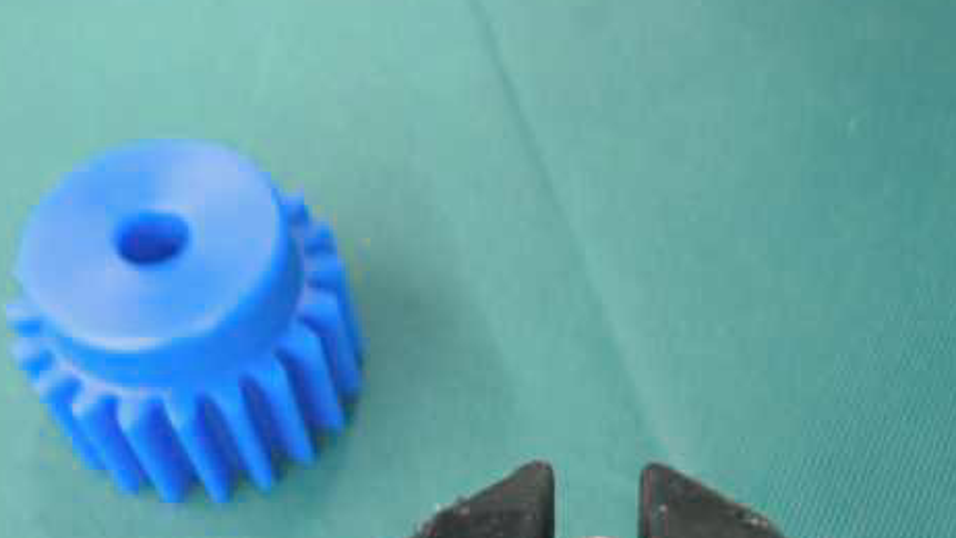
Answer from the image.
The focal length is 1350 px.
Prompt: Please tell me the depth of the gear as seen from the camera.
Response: approx. 24.1 centimetres

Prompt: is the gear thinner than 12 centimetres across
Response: yes

